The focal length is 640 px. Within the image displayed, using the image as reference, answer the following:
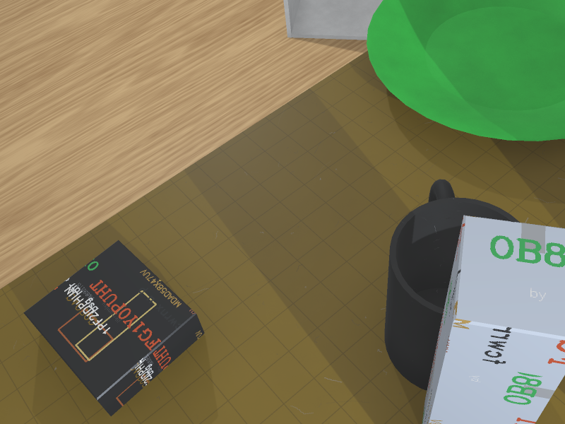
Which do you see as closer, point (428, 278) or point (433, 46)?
point (428, 278)

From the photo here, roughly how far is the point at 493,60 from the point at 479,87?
3.5cm

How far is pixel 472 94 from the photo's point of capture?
509 millimetres

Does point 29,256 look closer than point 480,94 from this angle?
No

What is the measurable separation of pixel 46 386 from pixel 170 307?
92 mm

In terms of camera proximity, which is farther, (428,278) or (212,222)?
(212,222)

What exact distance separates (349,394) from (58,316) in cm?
18.3

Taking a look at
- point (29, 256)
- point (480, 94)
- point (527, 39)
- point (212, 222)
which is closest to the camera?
point (212, 222)

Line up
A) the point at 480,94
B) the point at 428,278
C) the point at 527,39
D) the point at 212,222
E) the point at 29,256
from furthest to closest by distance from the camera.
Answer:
the point at 29,256
the point at 527,39
the point at 480,94
the point at 212,222
the point at 428,278

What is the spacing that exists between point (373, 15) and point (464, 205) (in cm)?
27.2

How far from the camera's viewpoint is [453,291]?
0.228 meters

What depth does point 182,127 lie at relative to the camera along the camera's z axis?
1.582 m

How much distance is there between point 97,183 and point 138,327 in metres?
1.171

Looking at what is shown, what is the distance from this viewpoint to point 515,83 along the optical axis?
512 millimetres

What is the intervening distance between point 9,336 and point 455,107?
1.176ft

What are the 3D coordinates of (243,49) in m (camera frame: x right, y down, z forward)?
(-0.106, -0.439, 1.743)

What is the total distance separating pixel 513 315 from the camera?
20.2 centimetres

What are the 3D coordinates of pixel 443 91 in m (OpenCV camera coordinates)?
(0.128, -0.096, 0.512)

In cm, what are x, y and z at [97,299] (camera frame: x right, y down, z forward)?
(-11.5, 5.4, 39.9)

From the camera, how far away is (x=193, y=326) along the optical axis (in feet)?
1.286

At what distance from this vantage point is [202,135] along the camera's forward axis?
1559mm

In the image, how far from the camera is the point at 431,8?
571 mm

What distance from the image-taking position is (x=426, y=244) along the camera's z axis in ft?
1.198
